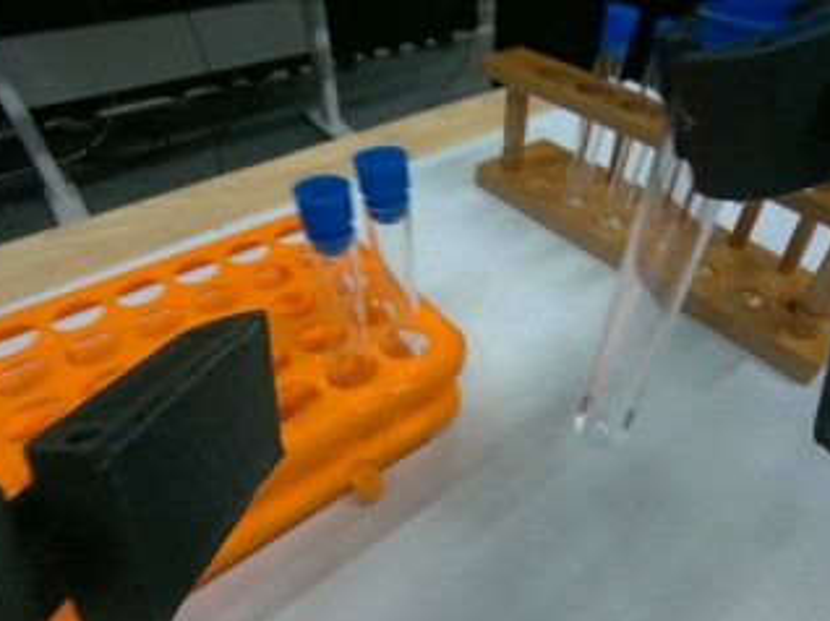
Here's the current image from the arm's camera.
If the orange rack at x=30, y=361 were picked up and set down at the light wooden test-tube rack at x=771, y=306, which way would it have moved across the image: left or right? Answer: Right
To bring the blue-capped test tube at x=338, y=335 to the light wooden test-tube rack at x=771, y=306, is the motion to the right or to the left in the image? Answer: Right
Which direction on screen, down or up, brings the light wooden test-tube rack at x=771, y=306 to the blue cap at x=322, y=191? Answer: Up
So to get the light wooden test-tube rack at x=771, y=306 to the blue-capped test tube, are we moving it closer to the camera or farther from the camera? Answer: Closer
